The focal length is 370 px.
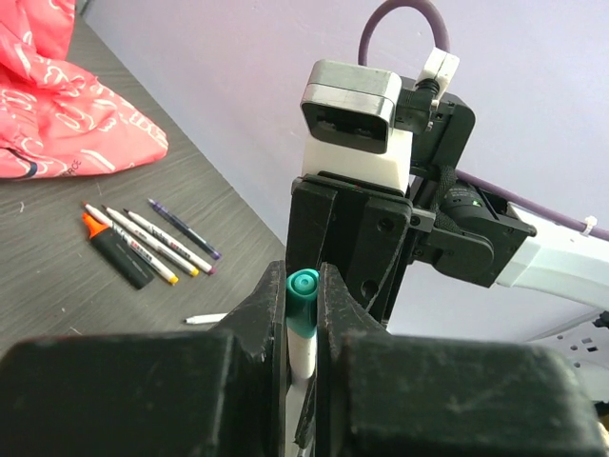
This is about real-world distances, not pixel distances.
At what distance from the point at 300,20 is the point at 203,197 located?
0.319 m

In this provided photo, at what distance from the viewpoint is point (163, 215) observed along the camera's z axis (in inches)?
19.24

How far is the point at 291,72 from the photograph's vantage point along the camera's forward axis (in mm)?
619

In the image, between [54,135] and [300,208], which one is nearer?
[300,208]

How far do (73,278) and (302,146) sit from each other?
42.2 centimetres

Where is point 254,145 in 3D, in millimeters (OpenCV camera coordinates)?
(-92, -154, 680)

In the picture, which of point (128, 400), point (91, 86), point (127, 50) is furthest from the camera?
point (127, 50)

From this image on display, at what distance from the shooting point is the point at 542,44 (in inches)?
20.64

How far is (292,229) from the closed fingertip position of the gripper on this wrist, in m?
0.050

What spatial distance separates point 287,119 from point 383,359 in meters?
0.646

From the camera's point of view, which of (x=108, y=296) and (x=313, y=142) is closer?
(x=313, y=142)

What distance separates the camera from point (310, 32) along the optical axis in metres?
0.589

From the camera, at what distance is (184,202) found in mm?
540

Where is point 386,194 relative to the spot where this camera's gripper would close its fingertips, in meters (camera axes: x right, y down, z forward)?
(0.044, -0.035, 0.040)

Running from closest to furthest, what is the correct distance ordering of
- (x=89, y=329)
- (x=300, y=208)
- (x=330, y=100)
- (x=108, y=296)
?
1. (x=330, y=100)
2. (x=300, y=208)
3. (x=89, y=329)
4. (x=108, y=296)

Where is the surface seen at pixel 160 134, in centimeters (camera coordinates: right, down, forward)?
(-21.1, -13.9, 54.1)

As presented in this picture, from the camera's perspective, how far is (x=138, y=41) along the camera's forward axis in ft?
2.158

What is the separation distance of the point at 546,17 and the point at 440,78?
1.553ft

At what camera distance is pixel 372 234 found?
0.609 ft

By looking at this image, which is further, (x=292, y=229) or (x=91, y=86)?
(x=91, y=86)

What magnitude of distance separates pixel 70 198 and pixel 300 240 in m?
0.326

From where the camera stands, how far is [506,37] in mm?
532

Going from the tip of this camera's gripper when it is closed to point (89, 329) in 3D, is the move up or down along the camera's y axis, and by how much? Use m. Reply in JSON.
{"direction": "down", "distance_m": 0.074}

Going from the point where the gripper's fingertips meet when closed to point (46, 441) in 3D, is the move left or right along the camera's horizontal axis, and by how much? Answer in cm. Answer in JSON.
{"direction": "left", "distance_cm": 1.8}

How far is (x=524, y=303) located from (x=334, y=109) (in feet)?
2.238

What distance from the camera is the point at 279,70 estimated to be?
0.622m

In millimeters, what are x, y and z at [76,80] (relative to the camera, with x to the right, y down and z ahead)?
(-258, -169, 416)
